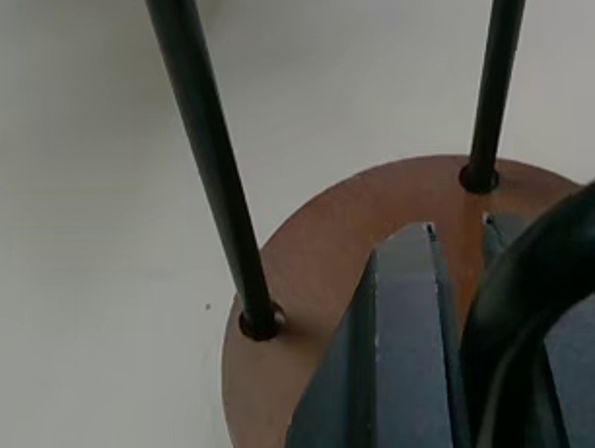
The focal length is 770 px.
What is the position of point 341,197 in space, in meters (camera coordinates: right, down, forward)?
(0.010, -0.006, 0.171)

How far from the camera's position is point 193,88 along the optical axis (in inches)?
3.77

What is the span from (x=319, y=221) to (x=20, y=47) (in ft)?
0.381

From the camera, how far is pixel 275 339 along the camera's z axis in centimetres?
16.3

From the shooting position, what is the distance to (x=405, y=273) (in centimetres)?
8.0

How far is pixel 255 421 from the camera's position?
6.22 inches

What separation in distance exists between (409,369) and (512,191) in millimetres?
106

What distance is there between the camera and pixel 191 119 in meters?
0.102

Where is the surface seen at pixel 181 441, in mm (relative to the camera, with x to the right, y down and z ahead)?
(-23, 44, 164)

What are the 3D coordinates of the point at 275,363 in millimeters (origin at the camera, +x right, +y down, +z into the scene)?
(-4, 28, 162)

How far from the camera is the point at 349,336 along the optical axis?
0.250 feet

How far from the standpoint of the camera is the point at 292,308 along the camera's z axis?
16.3 centimetres

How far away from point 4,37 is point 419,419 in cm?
20.5

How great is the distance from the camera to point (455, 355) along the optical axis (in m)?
0.070

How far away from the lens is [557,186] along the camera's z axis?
0.169 meters
